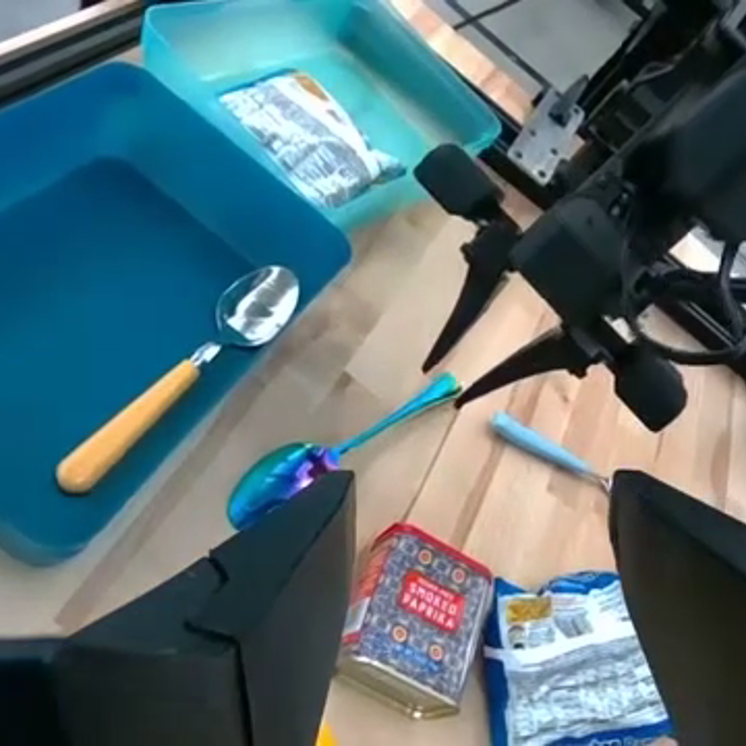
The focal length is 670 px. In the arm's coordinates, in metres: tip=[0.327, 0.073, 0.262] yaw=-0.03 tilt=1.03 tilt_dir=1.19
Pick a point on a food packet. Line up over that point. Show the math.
Food packet: pixel (303, 127)
Spot straight below the gripper: (160, 707)
Offset right in the picture: about 0.011 m
Offset up in the picture: about 0.382 m
Picture right, in the arm's axes = (cos(yaw), sin(yaw)) = (cos(-0.03), sin(-0.03)) = (1.000, -0.030)
Picture up, in the arm's axes = (-sin(yaw), cos(yaw)) = (0.030, 1.000)
Move = offset right * picture right + offset up * picture up = 0.011 * (1.000, -0.030) + 0.382 * (0.030, 1.000) = (0.022, 0.382) m
New position = tip + move = (0.327, 0.073) + (0.022, 0.382) = (0.349, 0.455) m
Distance to move = sqrt(0.022^2 + 0.382^2) = 0.383 m
Lined up to begin with (within 0.02 m)? 0.383 >= 0.02, so no
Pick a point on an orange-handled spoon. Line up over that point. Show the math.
Orange-handled spoon: pixel (164, 394)
Spot straight below the gripper: (160, 707)
Offset right in the picture: about -0.034 m
Offset up in the picture: about 0.155 m
Picture right, in the arm's axes = (cos(yaw), sin(yaw)) = (cos(-0.03), sin(-0.03)) = (1.000, -0.030)
Picture up, in the arm's axes = (-sin(yaw), cos(yaw)) = (0.030, 1.000)
Move = offset right * picture right + offset up * picture up = -0.034 * (1.000, -0.030) + 0.155 * (0.030, 1.000) = (-0.029, 0.156) m
New position = tip + move = (0.327, 0.073) + (-0.029, 0.156) = (0.298, 0.229) m
Distance to move = sqrt((-0.029)^2 + 0.156^2) = 0.159 m
Lined up to begin with (within 0.02 m)? 0.159 >= 0.02, so no
